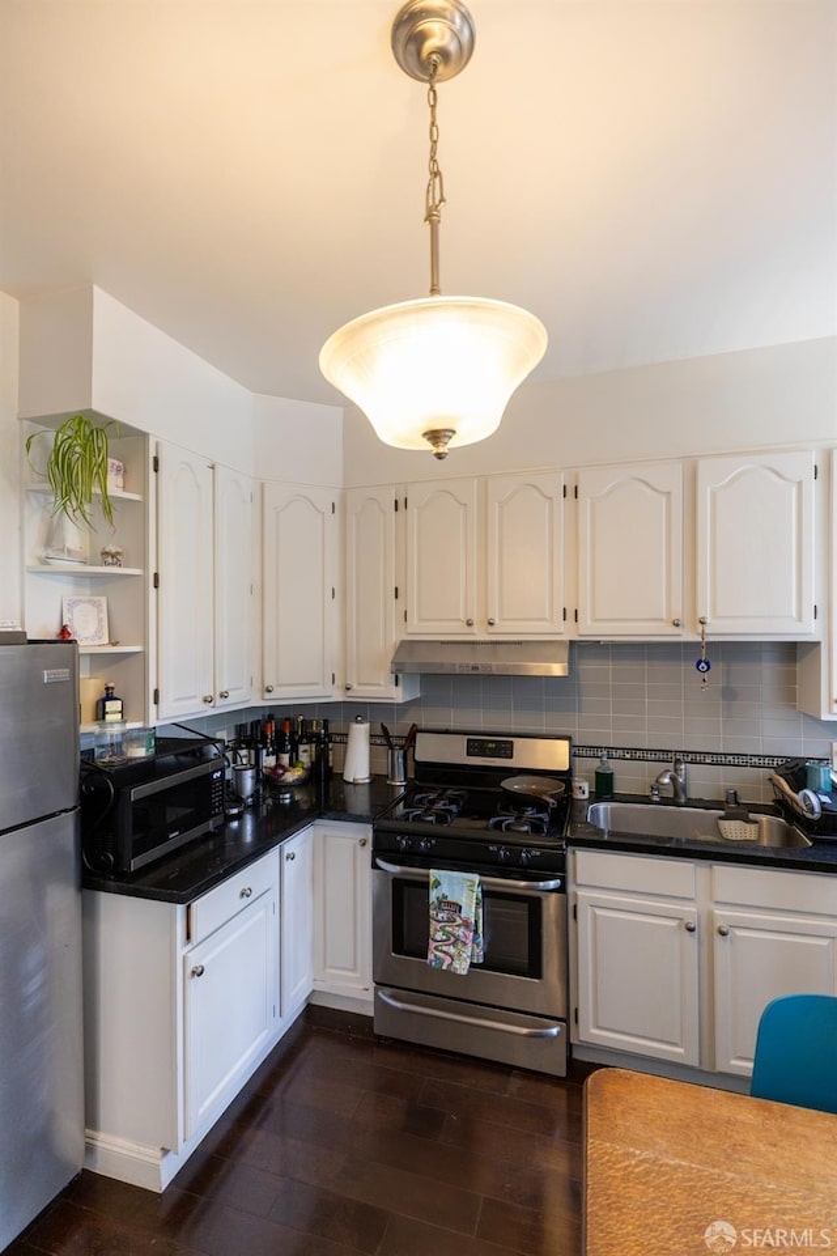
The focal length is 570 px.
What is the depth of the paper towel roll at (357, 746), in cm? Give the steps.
Opposite edges: (357, 717), (356, 784)
True span ≈ 34.0 cm
Span in pixels = √((357 − 356)² + (784 − 717)²) = 67 px
Distance = focal length × true span ÷ span in pixels = 570 × 34.0 ÷ 67 = 289.3 cm
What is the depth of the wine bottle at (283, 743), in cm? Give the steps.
Opposite edges: (284, 718), (286, 769)
True span ≈ 25.8 cm
Span in pixels = √((286 − 284)² + (769 − 718)²) = 51 px
Distance = focal length × true span ÷ span in pixels = 570 × 25.8 ÷ 51 = 288.4 cm
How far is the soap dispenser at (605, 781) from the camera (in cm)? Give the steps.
Opposite edges: (604, 756), (603, 801)
True span ≈ 20.8 cm
Span in pixels = √((604 − 603)² + (801 − 756)²) = 45 px
Distance = focal length × true span ÷ span in pixels = 570 × 20.8 ÷ 45 = 263.5 cm
